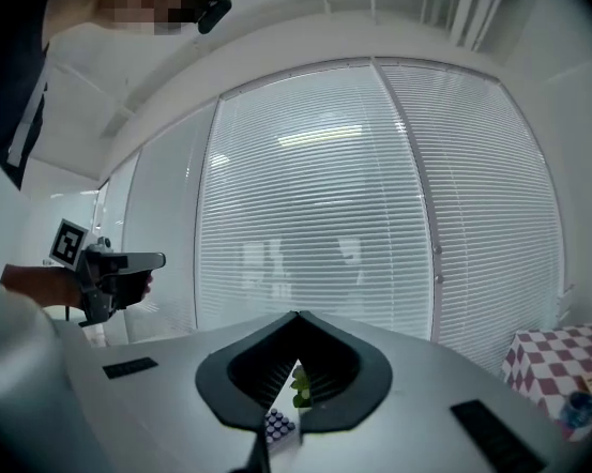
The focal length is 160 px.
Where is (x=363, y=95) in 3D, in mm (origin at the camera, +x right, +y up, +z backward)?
(324, 691, -597)

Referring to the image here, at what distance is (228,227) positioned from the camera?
0.716 metres

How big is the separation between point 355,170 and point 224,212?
613 millimetres

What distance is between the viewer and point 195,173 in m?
0.817

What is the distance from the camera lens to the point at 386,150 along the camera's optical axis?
55.4 cm

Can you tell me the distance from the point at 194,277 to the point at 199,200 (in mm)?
400

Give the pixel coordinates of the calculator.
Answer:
[274,426]

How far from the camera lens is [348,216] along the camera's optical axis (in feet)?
1.899

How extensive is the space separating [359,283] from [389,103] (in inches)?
32.58

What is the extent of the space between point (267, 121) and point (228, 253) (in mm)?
686

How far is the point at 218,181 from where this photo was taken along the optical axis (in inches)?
30.00

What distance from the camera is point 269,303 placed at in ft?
2.065

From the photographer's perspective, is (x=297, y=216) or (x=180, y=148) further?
(x=180, y=148)

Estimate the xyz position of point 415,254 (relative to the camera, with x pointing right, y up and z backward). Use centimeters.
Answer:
(43.0, -6.7, -49.8)

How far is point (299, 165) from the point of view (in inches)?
25.66

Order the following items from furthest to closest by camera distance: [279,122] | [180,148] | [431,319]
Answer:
[180,148]
[279,122]
[431,319]

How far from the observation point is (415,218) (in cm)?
50.7

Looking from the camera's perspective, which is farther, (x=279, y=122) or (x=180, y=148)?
(x=180, y=148)
